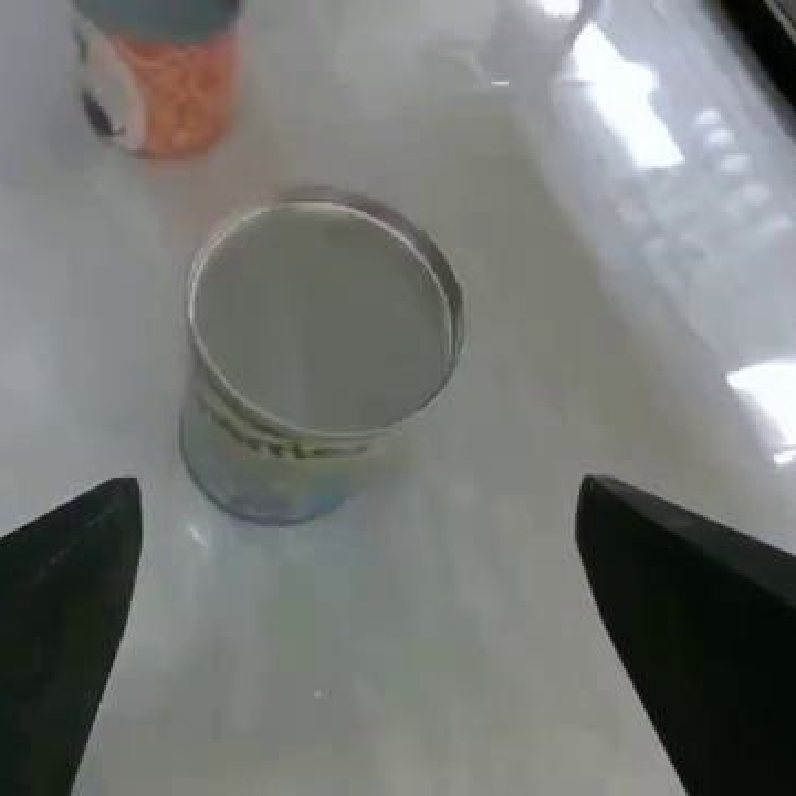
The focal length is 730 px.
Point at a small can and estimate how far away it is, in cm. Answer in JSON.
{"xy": [326, 332], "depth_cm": 16.5}
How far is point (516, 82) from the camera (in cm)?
35.1
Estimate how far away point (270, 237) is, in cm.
17.0
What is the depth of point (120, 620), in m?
0.10
